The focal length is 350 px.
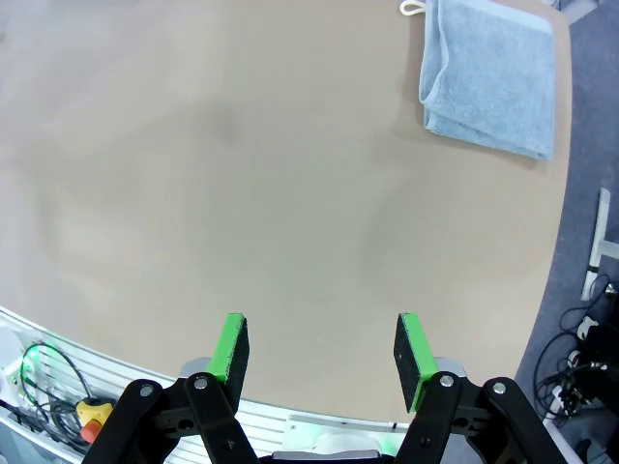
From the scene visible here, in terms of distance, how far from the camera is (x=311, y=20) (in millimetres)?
354

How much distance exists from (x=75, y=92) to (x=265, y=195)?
0.324 meters

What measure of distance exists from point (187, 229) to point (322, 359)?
0.738 feet

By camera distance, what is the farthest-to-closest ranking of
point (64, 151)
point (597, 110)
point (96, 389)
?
point (597, 110), point (96, 389), point (64, 151)

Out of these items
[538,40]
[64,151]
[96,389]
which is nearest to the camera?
[538,40]

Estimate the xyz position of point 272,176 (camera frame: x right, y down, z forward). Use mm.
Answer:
(-43, -71, 383)

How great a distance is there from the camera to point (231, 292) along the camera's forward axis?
0.405 m

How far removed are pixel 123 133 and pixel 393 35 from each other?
1.152 feet

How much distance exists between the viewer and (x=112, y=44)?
37.2cm

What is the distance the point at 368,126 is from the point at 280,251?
17.0 centimetres

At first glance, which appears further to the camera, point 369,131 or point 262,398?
point 262,398

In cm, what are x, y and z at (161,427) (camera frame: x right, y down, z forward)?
(-4.6, 5.8, 9.1)

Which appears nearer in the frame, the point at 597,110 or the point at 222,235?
the point at 222,235

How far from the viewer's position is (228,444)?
0.253ft

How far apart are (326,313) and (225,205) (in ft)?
0.557

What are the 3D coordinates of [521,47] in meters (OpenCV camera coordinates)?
(0.249, -0.228, 0.315)

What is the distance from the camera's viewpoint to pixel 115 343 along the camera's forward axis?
1.416 ft

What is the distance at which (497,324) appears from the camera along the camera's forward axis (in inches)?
15.12

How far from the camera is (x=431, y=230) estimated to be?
0.376 m

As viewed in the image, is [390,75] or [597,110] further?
[597,110]

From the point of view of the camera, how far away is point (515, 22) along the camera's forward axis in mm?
310

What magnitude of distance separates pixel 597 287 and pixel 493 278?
1.398 m

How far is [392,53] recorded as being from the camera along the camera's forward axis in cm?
35.3
